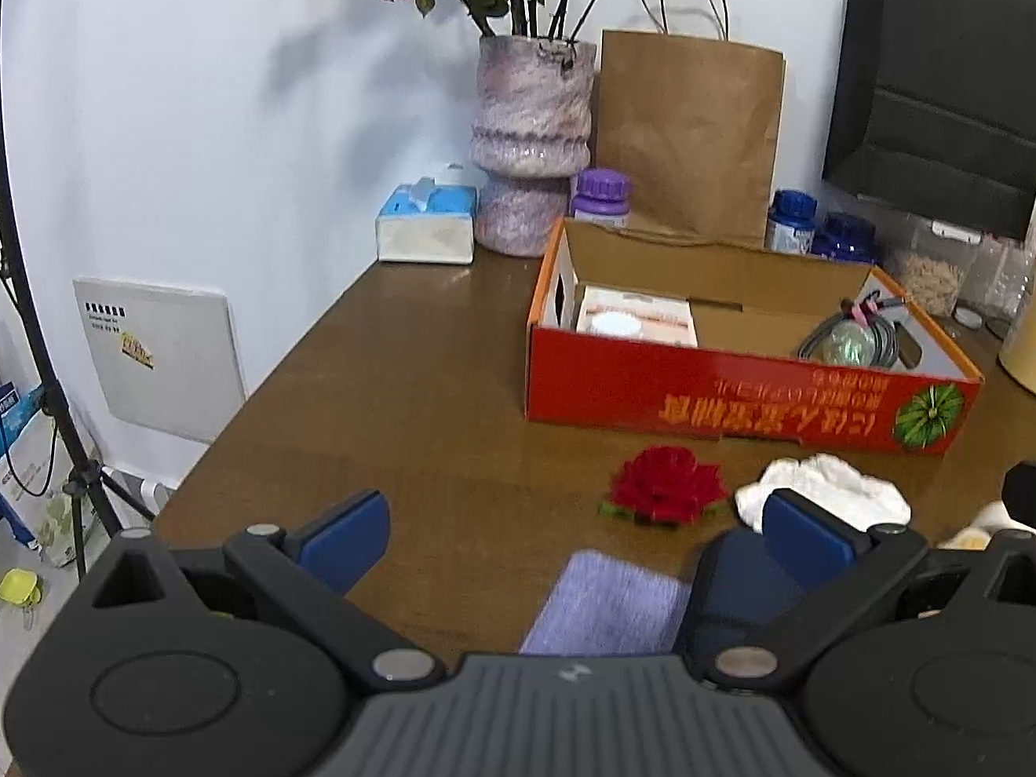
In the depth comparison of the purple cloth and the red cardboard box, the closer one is the purple cloth.
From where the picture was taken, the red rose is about 291 millimeters away.
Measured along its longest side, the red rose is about 64 millimeters.
